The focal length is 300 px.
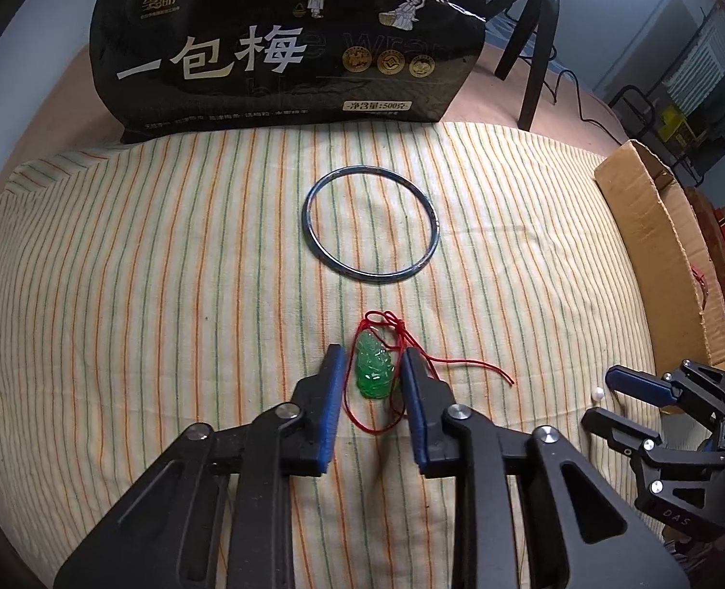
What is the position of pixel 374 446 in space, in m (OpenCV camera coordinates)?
(0.005, 0.063, 0.112)

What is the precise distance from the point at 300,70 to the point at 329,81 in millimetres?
18

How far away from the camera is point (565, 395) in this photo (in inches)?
5.28

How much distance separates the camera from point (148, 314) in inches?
4.24

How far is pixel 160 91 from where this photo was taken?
0.356 ft

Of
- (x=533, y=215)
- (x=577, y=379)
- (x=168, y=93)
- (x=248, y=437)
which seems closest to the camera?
(x=248, y=437)

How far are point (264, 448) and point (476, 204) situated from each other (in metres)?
0.167

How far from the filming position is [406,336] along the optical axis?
0.129 m

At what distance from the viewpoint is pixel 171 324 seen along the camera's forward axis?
0.359 feet

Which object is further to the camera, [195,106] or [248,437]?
[195,106]

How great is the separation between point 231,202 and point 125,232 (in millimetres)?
62

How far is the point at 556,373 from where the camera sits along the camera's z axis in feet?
0.452

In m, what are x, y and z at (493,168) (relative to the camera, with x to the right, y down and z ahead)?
(0.092, -0.088, 0.182)

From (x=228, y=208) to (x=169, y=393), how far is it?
0.091 metres

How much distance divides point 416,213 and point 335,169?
5.1cm

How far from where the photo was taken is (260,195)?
0.139 m

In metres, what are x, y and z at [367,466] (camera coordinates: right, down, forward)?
(0.002, 0.071, 0.108)

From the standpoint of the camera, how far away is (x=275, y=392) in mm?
111

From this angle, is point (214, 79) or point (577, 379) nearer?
point (214, 79)

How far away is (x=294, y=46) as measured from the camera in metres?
0.116

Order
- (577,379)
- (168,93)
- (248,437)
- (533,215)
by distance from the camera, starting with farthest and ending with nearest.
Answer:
(533,215) > (577,379) > (168,93) > (248,437)

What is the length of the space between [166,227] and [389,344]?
12.2 centimetres
